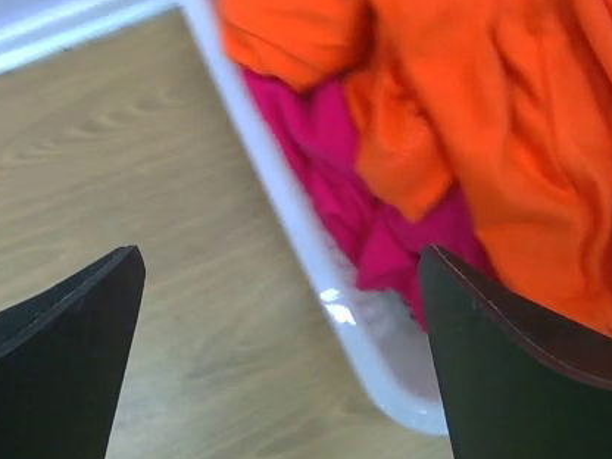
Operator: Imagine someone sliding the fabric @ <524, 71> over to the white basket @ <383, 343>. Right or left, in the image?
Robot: left
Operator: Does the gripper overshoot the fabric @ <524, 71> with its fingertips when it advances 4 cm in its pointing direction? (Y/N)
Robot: N
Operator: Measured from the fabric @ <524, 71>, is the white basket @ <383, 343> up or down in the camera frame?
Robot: down
